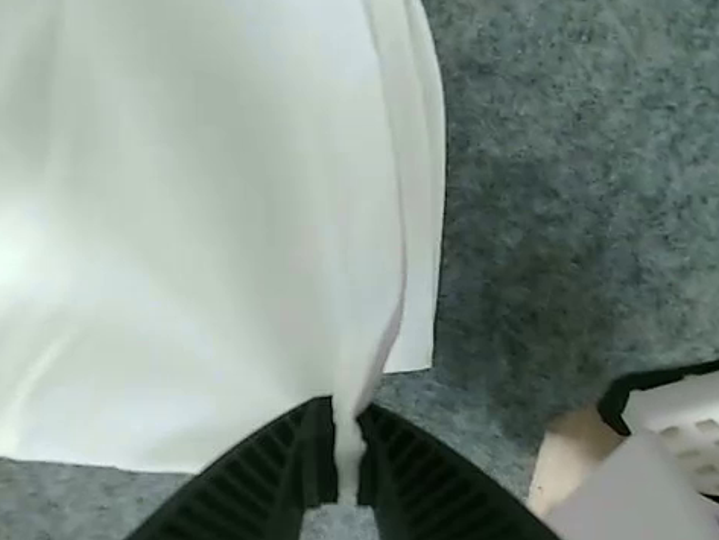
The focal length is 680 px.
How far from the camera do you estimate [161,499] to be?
0.719 ft

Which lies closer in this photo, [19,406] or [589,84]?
[589,84]

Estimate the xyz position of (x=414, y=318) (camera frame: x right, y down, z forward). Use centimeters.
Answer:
(1.6, 1.4, 19.3)

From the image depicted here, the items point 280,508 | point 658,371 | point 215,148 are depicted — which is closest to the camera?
point 280,508

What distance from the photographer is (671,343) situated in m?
0.190

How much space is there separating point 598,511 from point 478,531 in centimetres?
9.1

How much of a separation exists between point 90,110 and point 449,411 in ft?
0.415

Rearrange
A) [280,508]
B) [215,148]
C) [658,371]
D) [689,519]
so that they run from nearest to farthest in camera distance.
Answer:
1. [280,508]
2. [689,519]
3. [215,148]
4. [658,371]

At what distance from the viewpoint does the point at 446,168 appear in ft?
0.589

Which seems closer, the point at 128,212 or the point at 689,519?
the point at 689,519

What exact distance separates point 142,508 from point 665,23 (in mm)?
205

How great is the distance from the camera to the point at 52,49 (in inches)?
6.50

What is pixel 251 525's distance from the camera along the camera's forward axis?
0.095m

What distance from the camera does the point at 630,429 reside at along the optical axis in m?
0.197

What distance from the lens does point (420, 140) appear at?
172mm

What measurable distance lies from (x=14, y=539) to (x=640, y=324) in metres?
0.209

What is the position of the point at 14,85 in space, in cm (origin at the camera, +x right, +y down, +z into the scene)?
(-8.1, -4.3, 16.8)

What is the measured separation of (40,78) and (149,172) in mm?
32

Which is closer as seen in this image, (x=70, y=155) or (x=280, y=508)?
(x=280, y=508)

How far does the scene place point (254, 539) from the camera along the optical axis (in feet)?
0.303

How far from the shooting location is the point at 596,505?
0.170 m

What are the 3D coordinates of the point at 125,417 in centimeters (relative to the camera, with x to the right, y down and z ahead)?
(-6.6, 4.2, 19.6)
